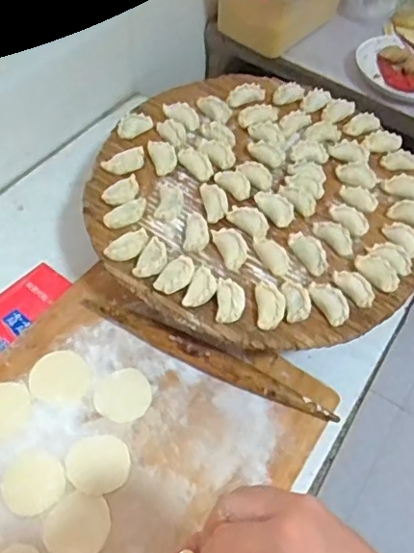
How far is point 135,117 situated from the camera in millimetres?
791

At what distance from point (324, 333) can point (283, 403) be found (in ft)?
0.342

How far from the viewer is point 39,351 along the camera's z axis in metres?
0.696

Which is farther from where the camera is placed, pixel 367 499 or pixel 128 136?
pixel 367 499

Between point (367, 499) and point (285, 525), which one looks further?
point (367, 499)

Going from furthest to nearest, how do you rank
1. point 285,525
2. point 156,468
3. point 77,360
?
point 77,360
point 156,468
point 285,525

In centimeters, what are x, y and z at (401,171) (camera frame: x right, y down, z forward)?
(28.0, -15.0, 79.1)

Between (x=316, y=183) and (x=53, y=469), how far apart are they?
470 mm

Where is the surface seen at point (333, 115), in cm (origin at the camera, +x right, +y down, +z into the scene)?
(19.3, -24.6, 84.1)

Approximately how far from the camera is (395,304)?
0.666m

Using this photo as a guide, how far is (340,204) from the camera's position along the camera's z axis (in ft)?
2.410

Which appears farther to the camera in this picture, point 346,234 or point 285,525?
point 346,234

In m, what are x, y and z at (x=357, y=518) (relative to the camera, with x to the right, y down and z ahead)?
(0.354, 0.569, 1.318)

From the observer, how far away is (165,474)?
0.625m

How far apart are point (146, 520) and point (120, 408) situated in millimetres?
126

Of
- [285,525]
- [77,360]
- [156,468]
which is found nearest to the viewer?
[285,525]

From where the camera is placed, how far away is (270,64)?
1128 mm

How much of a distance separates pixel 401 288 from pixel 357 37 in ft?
2.376

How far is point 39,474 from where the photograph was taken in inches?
24.03

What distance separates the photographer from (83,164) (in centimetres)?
92.4

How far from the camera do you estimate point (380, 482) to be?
4.487ft

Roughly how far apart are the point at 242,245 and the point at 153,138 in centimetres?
23.7

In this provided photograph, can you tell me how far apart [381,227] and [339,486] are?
0.855 m
